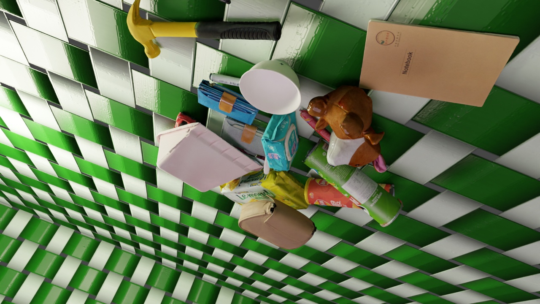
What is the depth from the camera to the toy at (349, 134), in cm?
74.5
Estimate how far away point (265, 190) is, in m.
1.07
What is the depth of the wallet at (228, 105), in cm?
83.2
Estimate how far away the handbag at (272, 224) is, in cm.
106.0
